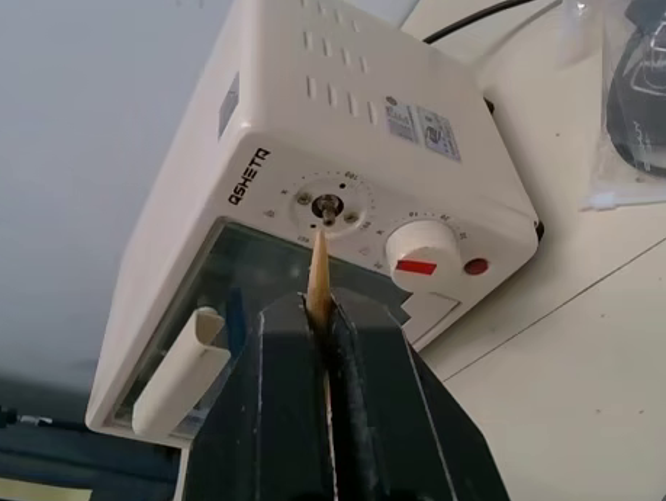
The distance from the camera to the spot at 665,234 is 0.273 meters.
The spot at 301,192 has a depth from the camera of 0.265 meters.
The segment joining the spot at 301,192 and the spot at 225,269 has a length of 0.070 meters.
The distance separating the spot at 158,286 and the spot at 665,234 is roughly 0.255 meters.
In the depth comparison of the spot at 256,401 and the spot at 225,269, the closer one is the spot at 256,401.
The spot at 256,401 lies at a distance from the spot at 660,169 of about 0.271 meters.
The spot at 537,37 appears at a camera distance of 0.387 meters.
